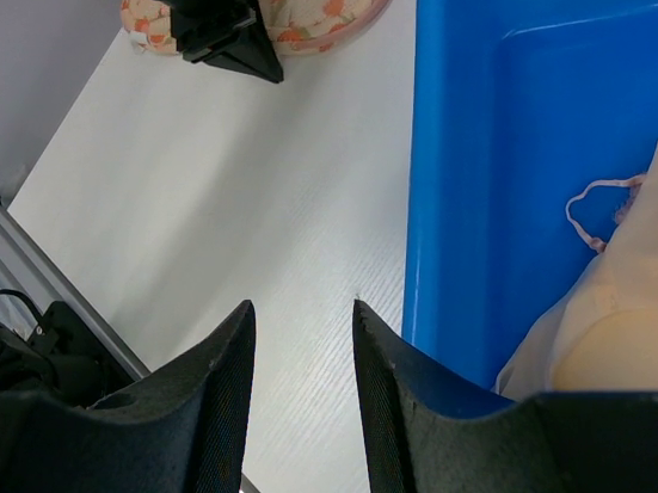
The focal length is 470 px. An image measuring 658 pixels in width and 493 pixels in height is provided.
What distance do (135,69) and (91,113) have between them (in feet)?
0.249

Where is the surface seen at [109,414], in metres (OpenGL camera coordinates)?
(-0.031, -0.023, -0.063)

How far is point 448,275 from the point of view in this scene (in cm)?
25.9

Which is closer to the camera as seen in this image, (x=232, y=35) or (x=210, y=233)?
(x=232, y=35)

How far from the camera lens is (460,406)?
2.89 inches

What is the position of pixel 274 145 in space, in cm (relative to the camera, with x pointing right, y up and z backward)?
(-5.2, 9.5, -43.6)

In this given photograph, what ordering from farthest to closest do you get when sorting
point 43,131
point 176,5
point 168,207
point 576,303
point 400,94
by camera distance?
point 43,131
point 168,207
point 400,94
point 176,5
point 576,303

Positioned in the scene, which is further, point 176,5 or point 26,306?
point 26,306

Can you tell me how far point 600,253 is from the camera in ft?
1.040

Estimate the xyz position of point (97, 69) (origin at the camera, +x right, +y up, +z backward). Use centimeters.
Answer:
(-27.9, 21.3, -54.6)

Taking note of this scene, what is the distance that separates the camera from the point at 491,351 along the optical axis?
13.15 inches

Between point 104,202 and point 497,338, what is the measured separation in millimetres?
418

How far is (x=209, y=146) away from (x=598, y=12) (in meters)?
0.345

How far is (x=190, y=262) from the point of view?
1.463ft

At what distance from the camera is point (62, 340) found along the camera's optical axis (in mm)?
467

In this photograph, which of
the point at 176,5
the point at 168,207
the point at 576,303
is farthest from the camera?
the point at 168,207

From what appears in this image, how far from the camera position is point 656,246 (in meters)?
0.272

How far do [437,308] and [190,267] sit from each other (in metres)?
0.278

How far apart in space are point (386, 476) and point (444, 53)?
236 millimetres

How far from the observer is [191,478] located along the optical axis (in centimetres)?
6.8

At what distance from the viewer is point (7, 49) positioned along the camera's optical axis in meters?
0.507

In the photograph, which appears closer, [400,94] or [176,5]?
[176,5]

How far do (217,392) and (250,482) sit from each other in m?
0.346
